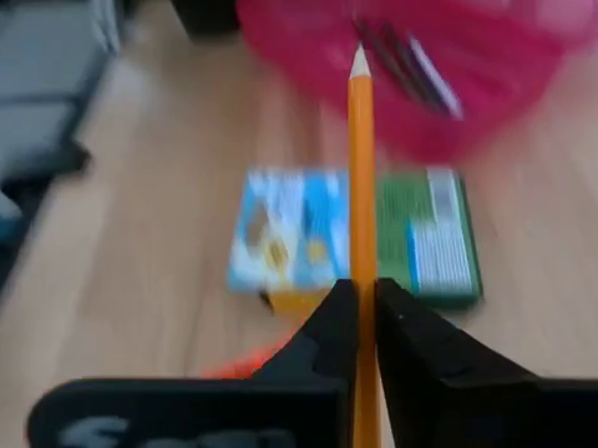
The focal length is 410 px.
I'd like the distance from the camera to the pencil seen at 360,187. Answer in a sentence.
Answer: The depth is 10.9 centimeters.
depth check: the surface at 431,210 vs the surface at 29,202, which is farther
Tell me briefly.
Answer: Farther: the surface at 29,202
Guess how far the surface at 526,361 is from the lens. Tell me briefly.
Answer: Around 17.8 centimeters.
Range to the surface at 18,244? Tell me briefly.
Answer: 25.7 centimeters or so.
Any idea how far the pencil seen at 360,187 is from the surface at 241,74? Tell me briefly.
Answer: Approximately 26.8 centimeters.
